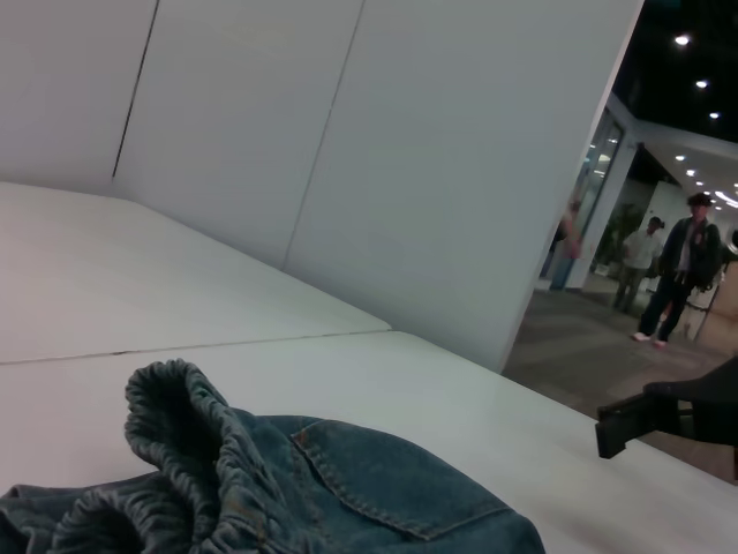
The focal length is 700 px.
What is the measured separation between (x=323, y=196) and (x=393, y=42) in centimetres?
24.4

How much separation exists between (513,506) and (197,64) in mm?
922

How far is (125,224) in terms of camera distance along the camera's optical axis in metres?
1.06

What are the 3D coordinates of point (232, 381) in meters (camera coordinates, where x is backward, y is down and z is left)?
(-0.575, 0.082, 0.105)

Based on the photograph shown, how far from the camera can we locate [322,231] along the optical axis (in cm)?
106.7

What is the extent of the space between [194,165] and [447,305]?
0.52m

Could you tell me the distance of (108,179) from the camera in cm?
122.4

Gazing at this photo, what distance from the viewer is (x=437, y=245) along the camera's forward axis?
0.97 metres

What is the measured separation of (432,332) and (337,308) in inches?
5.41

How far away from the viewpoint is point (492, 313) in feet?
3.04

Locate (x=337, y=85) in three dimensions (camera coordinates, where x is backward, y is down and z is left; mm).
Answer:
(-1056, -292, 36)

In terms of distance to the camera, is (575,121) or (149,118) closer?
(575,121)

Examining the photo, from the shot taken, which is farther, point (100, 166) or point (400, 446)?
point (100, 166)

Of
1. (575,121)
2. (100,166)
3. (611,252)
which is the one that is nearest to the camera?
(575,121)

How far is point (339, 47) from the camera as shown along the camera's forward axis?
1.05 meters

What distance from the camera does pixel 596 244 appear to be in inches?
215.01

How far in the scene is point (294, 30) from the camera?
1086 millimetres

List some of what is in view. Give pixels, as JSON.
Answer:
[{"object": "waist", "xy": [172, 427]}, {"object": "hallway", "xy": [582, 335]}]
